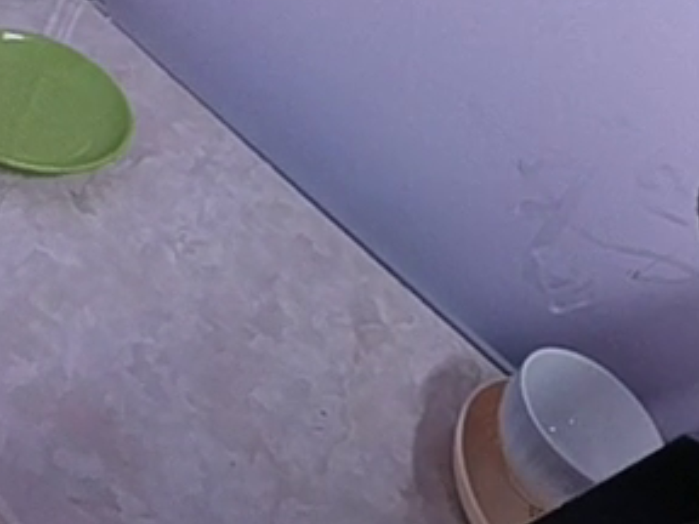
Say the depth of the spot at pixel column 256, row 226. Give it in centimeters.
Roughly 59.8 centimeters.
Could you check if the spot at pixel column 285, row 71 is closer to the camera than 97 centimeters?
Yes.
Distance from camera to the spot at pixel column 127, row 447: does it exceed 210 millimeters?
Yes.
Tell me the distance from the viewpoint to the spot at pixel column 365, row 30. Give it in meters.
Roughly 0.686 meters.
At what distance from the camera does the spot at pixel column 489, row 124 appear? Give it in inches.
Roughly 26.1 inches.
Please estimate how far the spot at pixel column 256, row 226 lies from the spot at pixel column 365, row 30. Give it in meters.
Roughly 0.200 meters.
